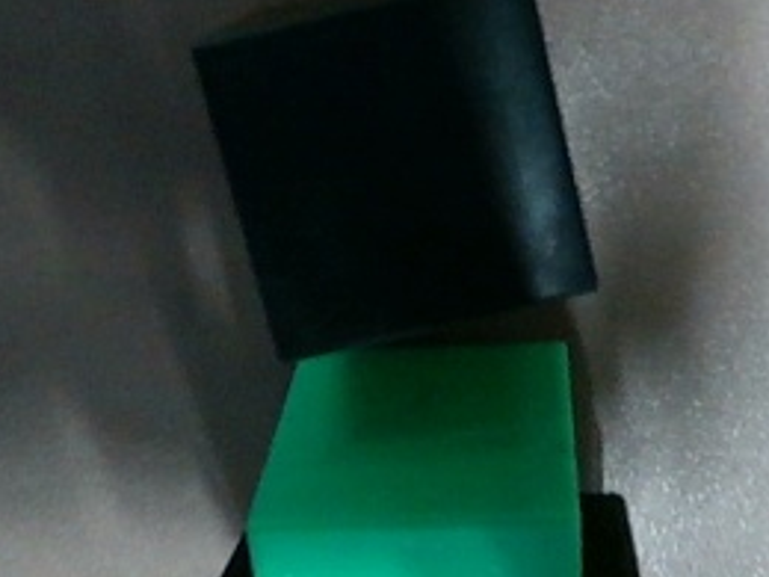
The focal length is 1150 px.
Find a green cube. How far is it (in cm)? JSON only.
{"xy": [421, 566], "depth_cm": 12.5}
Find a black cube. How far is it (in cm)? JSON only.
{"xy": [394, 167], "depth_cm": 12.7}
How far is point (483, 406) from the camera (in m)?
0.14
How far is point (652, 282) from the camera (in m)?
0.16
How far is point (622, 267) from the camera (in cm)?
15.5
